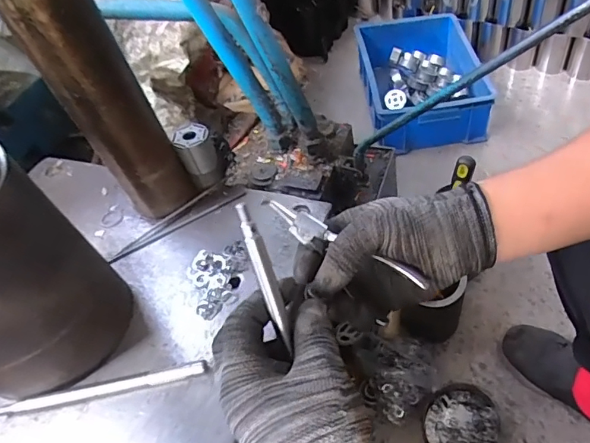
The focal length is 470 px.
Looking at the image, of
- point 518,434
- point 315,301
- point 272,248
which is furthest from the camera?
point 518,434

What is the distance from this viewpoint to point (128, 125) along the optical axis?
19.00 inches

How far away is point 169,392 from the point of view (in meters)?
0.433

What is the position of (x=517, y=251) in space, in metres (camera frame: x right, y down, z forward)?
(0.182, 0.025, 0.356)

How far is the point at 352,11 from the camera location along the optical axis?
1.610 m

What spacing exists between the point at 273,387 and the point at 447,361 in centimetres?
62.0

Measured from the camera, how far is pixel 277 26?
54.77 inches

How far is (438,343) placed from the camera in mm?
840

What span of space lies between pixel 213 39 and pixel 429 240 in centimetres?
39.2

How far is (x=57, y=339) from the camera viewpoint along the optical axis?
0.423 metres

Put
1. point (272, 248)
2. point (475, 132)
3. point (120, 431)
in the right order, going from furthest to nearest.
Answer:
point (475, 132), point (272, 248), point (120, 431)

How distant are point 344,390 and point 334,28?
1447mm

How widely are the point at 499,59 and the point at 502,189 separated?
0.166 m

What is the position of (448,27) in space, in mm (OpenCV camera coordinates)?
(452, -574, 1307)

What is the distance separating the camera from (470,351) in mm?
822

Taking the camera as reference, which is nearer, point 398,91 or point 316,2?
point 398,91

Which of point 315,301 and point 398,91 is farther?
point 398,91

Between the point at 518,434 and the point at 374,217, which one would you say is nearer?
the point at 374,217

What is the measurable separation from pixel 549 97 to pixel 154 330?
3.914ft

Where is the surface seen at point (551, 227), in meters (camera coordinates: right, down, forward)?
(0.207, 0.005, 0.347)

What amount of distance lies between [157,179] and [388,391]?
499 millimetres

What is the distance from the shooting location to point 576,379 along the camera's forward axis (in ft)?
2.229

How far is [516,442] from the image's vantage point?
0.714 m
